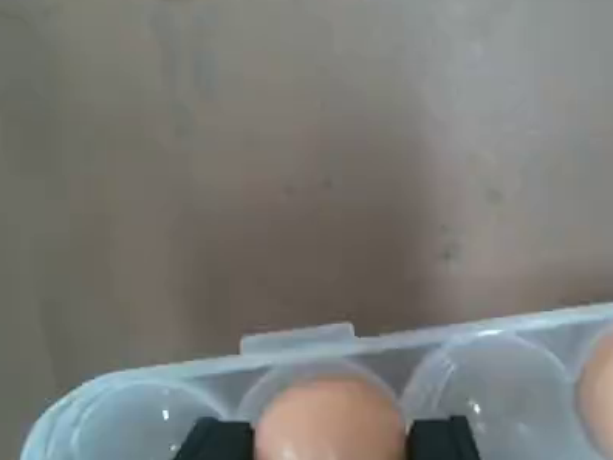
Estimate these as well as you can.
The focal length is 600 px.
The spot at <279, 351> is 3.4 centimetres above the tabletop.
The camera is 18.6 centimetres above the tabletop.
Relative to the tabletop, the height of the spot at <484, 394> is 1.9 centimetres.
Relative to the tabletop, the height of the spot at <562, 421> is 2.3 centimetres.
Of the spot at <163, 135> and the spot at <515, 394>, the spot at <515, 394> is higher.
